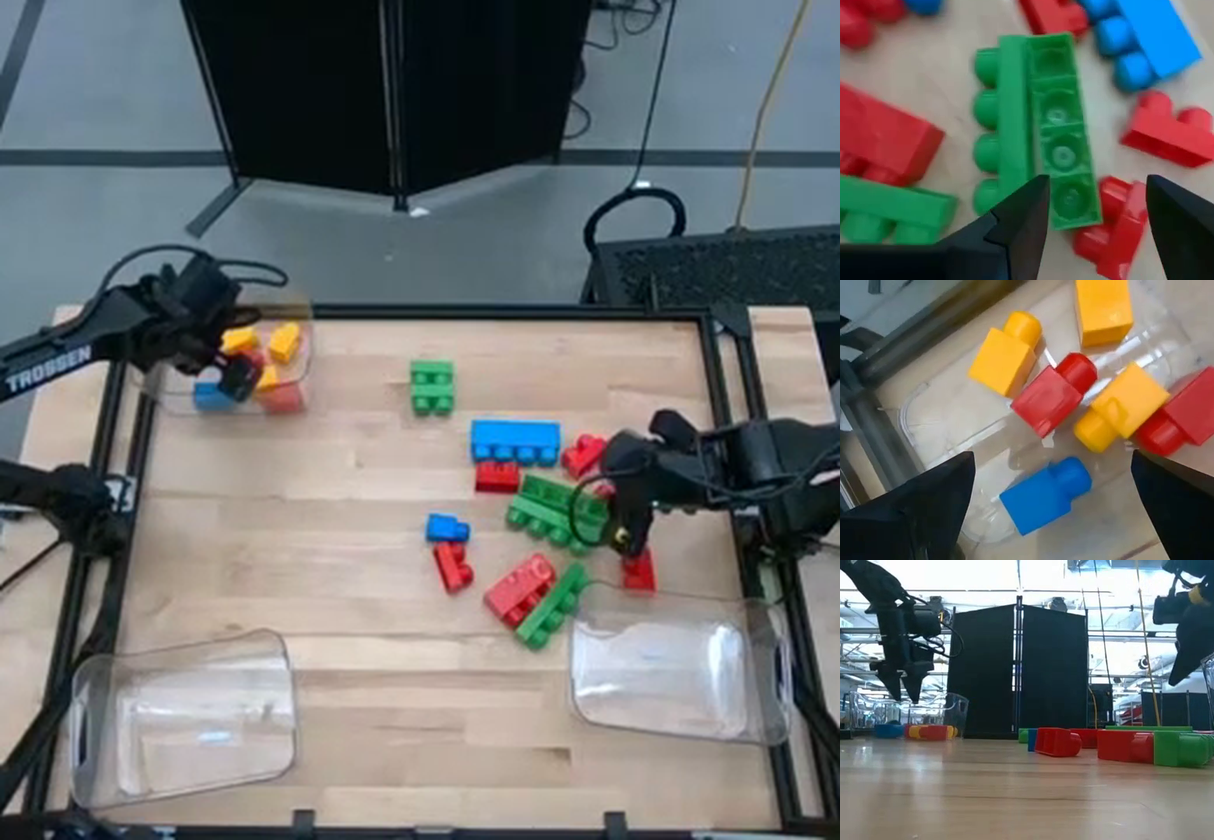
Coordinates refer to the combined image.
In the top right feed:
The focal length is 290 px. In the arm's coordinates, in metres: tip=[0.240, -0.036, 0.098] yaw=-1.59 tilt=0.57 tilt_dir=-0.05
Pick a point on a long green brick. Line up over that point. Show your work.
Long green brick: pixel (1051, 129)
Where the gripper would land: (1084, 189)
Gap right in the picture: about -0.022 m
Gap up in the picture: about 0.038 m
Picture right, in the arm's axes = (cos(yaw), sin(yaw)) = (cos(-1.59), sin(-1.59)) = (-0.019, -1.000)
Picture up, in the arm's axes = (-sin(yaw), cos(yaw)) = (1.000, -0.019)
Move = gap right * picture right + gap up * picture up = -0.022 * (-0.019, -1.000) + 0.038 * (1.000, -0.019) = (0.038, 0.021) m
Target = tip + move = (0.240, -0.036) + (0.038, 0.021) = (0.278, -0.015) m
Distance to move = sqrt(0.038^2 + 0.021^2) = 0.043 m
Lined up already (within 0.02 m)? 0.043 >= 0.02, so no
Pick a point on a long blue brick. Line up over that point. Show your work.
Long blue brick: pixel (1141, 26)
Where the gripper would land: (1084, 189)
Gap right in the picture: about 0.042 m
Gap up in the picture: about 0.118 m
Picture right, in the arm's axes = (cos(yaw), sin(yaw)) = (cos(-1.59), sin(-1.59)) = (-0.019, -1.000)
Picture up, in the arm's axes = (-sin(yaw), cos(yaw)) = (1.000, -0.019)
Move = gap right * picture right + gap up * picture up = 0.042 * (-0.019, -1.000) + 0.118 * (1.000, -0.019) = (0.117, -0.044) m
Target = tip + move = (0.240, -0.036) + (0.117, -0.044) = (0.357, -0.080) m
Distance to move = sqrt(0.117^2 + (-0.044)^2) = 0.125 m
Lined up already (within 0.02 m)? 0.125 >= 0.02, so no
